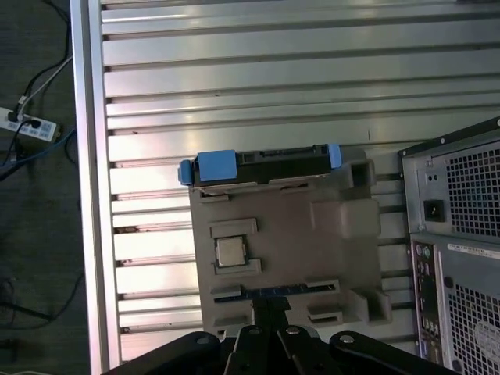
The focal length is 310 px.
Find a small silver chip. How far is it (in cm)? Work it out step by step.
Location: (230, 249)
Edge pixels: (229, 237), (232, 266)
Size in the image = √((232 - 229)² + (266 - 237)²) = 29 px
Physical size ≈ 3.3 cm
Depth = focal length × physical size / size in the image = 310 × 3.3 / 29 = 35.3 cm
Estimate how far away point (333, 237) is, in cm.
37.2
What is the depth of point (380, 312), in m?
0.34
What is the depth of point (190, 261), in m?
0.37
